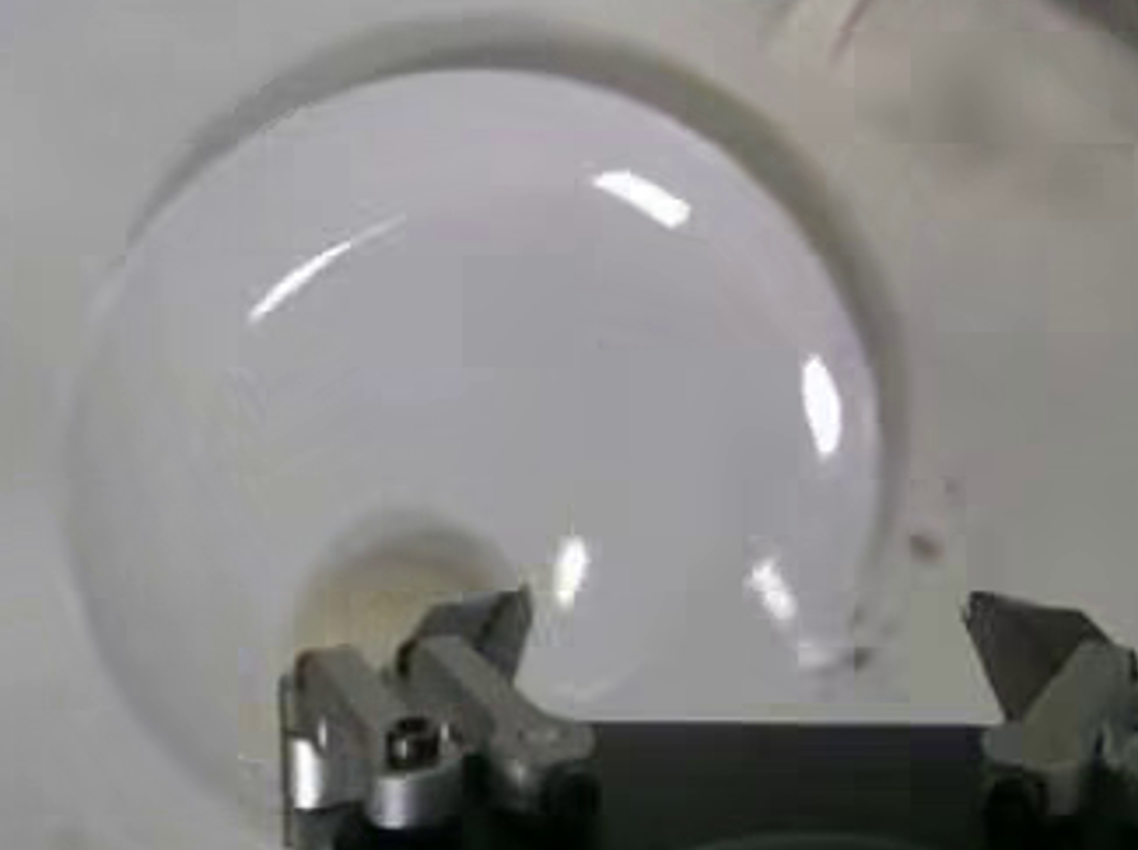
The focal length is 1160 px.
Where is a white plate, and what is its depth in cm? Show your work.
Position in the image: (481, 365)
Edge pixels: (72, 515), (844, 311)
Size in pixels = sqrt((844 - 72)^2 + (515 - 311)^2) = 798 px
Real size ≈ 30.1 cm
Depth = focal length * real size / size in pixels = 1160 * 30.1 / 798 = 43.8 cm
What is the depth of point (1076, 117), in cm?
29.6
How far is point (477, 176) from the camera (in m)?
0.443
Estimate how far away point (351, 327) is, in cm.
44.6
